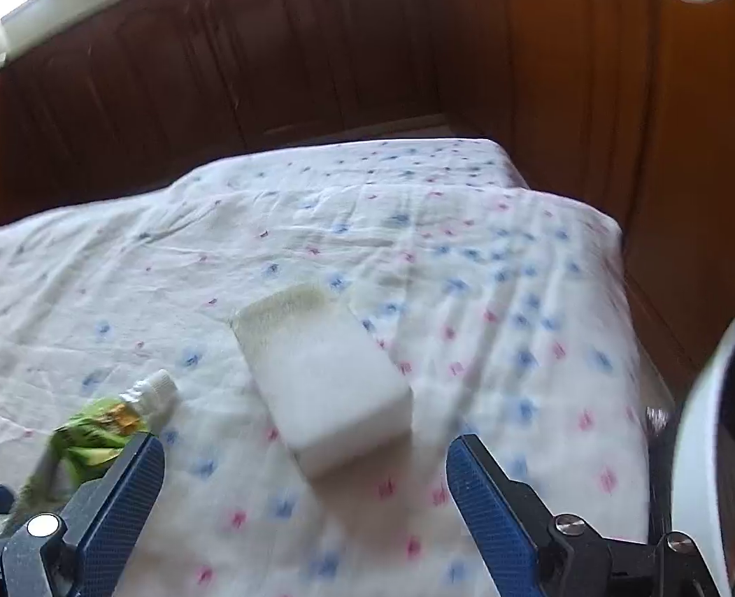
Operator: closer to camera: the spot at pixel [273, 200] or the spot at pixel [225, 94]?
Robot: spot at pixel [273, 200]
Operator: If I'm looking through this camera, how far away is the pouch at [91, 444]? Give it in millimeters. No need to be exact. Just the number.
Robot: 151
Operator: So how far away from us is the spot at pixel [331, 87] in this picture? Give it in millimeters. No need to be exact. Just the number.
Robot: 1312
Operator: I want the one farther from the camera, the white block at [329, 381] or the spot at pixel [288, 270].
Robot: spot at pixel [288, 270]
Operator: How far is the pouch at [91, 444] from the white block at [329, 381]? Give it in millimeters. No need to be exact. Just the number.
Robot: 110
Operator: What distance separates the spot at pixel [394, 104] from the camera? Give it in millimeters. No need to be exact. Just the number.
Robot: 1396
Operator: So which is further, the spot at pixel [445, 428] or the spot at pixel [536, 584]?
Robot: spot at pixel [445, 428]
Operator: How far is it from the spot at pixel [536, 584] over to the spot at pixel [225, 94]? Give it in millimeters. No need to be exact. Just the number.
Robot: 1478
